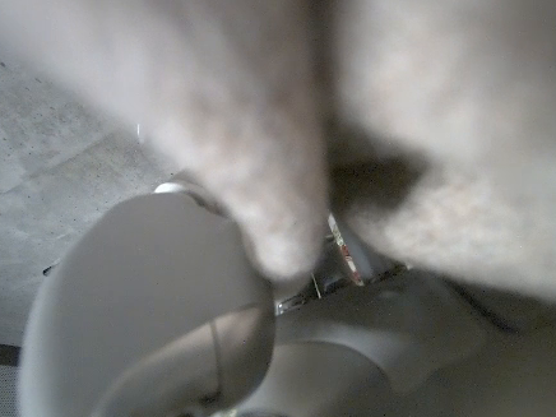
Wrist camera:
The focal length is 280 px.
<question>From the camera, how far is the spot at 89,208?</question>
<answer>99.3 cm</answer>
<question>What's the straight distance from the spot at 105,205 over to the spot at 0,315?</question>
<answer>68.7 cm</answer>
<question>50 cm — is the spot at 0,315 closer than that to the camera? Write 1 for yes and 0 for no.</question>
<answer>0</answer>
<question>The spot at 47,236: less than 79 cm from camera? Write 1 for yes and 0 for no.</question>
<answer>0</answer>
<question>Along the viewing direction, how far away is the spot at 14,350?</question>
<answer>138.5 cm</answer>
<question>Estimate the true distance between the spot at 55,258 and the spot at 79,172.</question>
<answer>39.5 cm</answer>
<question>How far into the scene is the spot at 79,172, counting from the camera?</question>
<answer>89.6 cm</answer>
